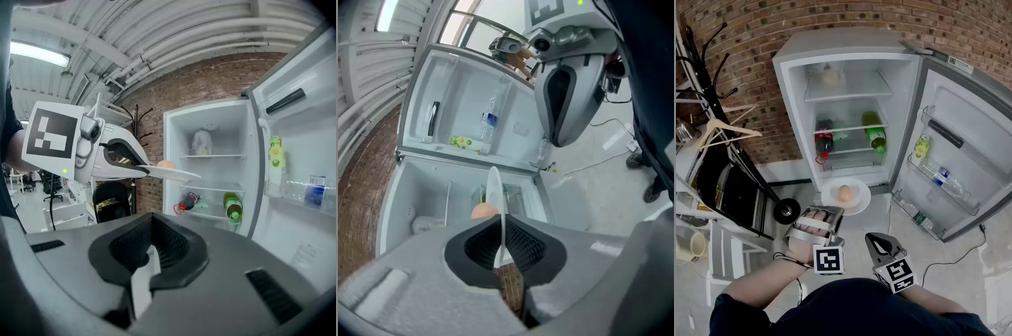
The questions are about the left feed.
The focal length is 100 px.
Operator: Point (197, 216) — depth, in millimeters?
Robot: 639 millimeters.
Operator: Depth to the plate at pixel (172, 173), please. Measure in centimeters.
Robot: 19.4 centimeters.
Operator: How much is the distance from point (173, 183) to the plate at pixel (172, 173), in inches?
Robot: 16.8 inches.
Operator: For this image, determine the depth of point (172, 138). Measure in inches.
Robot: 23.5 inches.
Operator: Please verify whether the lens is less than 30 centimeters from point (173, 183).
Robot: No.
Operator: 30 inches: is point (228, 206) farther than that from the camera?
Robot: No.
